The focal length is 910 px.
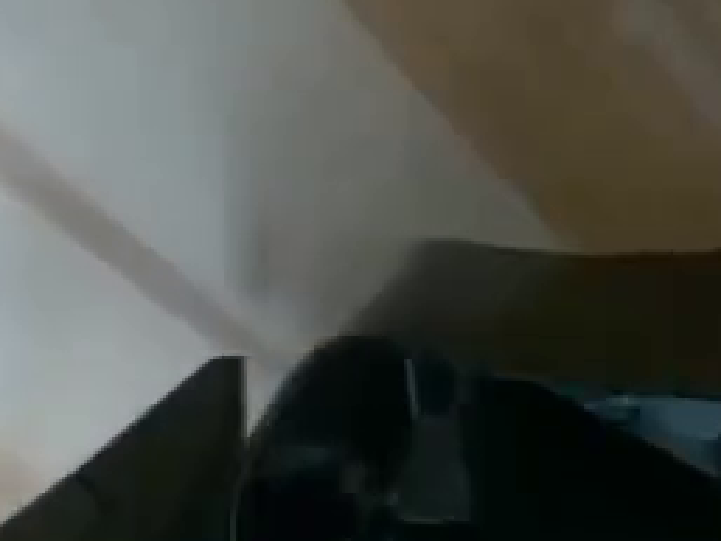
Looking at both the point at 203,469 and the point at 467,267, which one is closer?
the point at 203,469

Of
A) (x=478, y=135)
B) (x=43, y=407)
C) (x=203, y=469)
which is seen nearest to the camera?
(x=203, y=469)

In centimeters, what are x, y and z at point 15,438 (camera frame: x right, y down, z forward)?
(-5.5, 2.7, 14.2)

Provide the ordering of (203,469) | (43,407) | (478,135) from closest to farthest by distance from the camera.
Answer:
(203,469) < (478,135) < (43,407)

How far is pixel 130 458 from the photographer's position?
0.250 feet

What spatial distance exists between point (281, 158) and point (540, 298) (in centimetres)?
3.2

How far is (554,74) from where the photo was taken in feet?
0.30

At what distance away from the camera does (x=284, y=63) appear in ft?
0.30

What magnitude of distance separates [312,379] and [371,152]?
26 mm

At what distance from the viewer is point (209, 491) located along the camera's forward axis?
77mm

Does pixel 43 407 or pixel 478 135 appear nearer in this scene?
pixel 478 135

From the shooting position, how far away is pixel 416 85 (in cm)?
9.3

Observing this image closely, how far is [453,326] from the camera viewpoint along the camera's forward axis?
0.340ft

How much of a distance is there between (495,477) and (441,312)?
0.064ft

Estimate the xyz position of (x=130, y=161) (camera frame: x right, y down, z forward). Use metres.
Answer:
(-0.026, -0.012, 0.102)

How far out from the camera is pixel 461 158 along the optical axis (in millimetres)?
99

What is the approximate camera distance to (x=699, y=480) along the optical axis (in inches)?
3.06

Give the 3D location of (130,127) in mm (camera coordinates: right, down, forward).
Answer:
(-26, -16, 99)

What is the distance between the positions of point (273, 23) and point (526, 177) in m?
0.03

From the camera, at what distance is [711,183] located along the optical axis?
0.10 m

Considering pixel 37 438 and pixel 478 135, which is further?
pixel 37 438

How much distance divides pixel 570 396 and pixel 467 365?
0.01m

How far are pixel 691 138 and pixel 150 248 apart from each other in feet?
0.20
